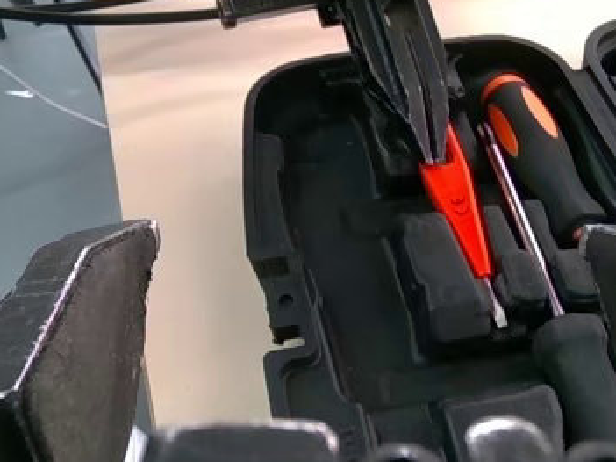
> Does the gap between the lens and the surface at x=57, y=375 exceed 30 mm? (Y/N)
Y
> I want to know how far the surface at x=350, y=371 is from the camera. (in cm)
23.2 cm
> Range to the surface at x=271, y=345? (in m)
0.249 m
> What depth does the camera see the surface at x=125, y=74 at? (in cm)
35.0 cm
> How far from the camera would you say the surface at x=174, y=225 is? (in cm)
28.5 cm
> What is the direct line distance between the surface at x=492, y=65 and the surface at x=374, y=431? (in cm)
17.8 cm
